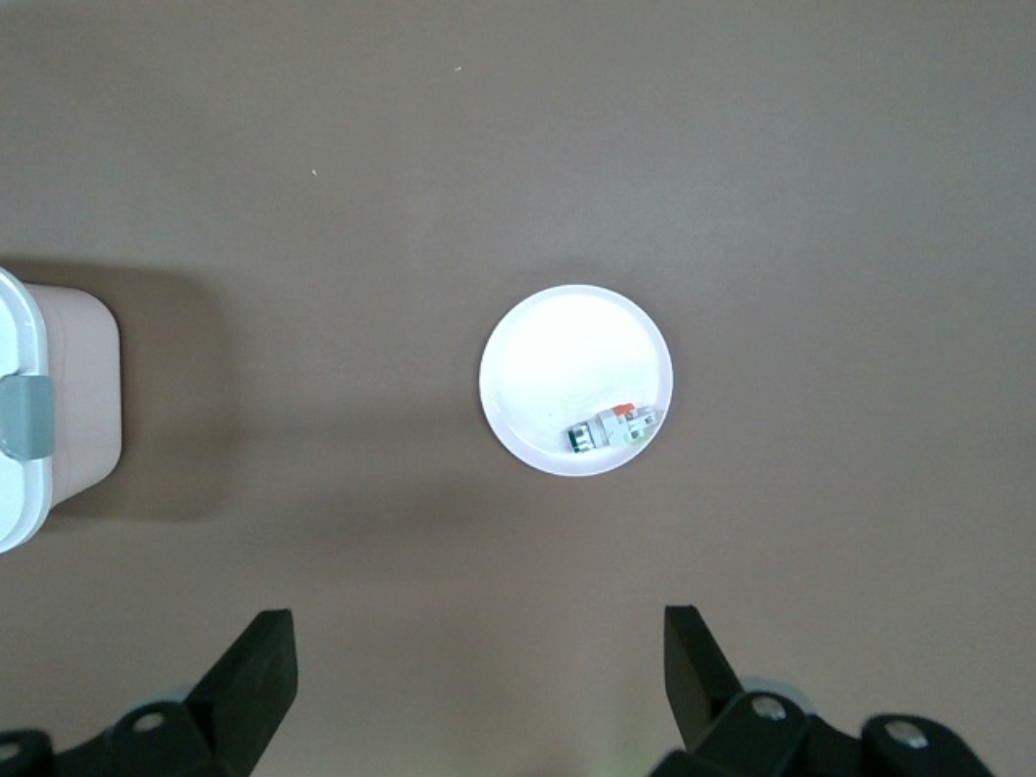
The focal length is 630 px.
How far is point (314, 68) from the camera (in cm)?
58.6
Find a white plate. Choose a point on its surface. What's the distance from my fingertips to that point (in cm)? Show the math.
Where the fingertips would meet: pixel (480, 619), depth ≈ 16.4 cm
White plate: pixel (573, 352), depth ≈ 61.1 cm
Ahead = object depth - fingertip depth = 61.1 - 16.4 = 44.7 cm
Right of the fingertips ≈ 6.1 cm
Down from the fingertips ≈ -9.8 cm
Distance = sqrt(ahead^2 + right^2 + down^2) = sqrt(44.7^2 + 6.1^2 + (-9.8)^2) = 46.2 cm
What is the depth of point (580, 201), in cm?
59.6
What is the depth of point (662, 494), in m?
0.630
